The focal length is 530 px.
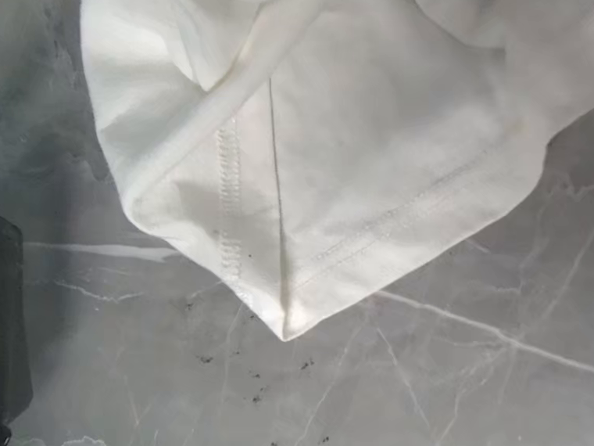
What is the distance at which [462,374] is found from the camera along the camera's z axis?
0.158m

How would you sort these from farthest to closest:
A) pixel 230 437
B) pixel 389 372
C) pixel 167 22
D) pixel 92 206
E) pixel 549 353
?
pixel 92 206, pixel 230 437, pixel 167 22, pixel 389 372, pixel 549 353

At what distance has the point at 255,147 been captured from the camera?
0.196 metres

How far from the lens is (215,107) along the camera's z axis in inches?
6.85

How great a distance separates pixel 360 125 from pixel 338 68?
0.019 m

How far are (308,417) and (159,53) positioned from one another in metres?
0.132

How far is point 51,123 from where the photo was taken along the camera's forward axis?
275mm

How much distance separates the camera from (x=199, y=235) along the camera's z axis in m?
0.191

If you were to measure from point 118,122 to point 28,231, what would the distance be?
0.118 m

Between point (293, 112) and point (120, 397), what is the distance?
15.4 centimetres

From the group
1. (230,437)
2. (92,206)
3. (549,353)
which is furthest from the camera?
(92,206)

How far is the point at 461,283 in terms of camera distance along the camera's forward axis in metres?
0.158

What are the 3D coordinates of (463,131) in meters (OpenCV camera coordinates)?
(0.050, -0.025, 0.154)

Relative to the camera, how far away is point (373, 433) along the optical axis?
17.7 cm

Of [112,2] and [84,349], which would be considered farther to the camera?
[84,349]

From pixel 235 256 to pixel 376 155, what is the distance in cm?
5.9

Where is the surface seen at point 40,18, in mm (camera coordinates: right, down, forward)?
(-112, -84, 275)

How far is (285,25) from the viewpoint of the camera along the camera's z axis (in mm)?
161

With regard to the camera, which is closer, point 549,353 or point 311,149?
point 549,353

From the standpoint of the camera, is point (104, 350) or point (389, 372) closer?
point (389, 372)

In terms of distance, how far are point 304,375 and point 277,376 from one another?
0.013 meters

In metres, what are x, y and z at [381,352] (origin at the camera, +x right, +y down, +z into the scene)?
(0.030, 0.042, 0.175)

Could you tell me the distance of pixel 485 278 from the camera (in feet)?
0.502
